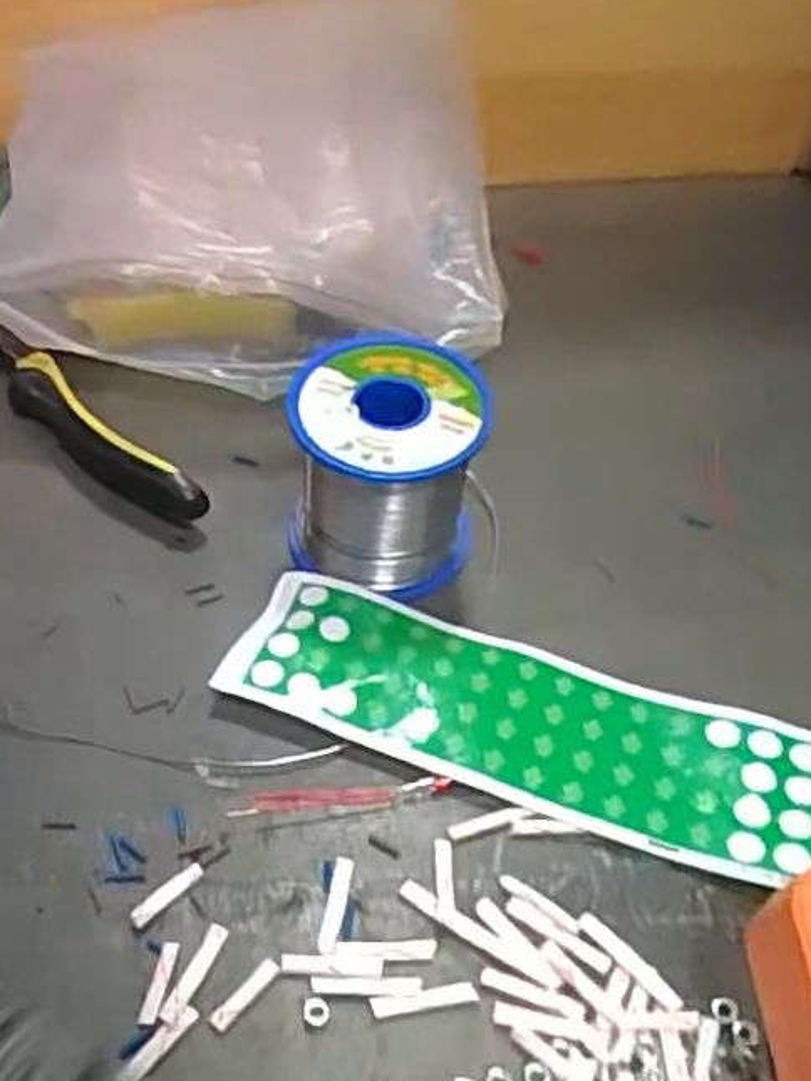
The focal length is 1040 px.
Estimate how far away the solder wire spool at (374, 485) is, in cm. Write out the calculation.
Opposite edges: (390, 336), (391, 598)
Actual size ≈ 9.1 cm
Size in pixels = √((391 - 390)² + (598 - 336)²) = 262 px
Depth = focal length × actual size / size in pixels = 1040 × 9.1 / 262 = 36.1 cm
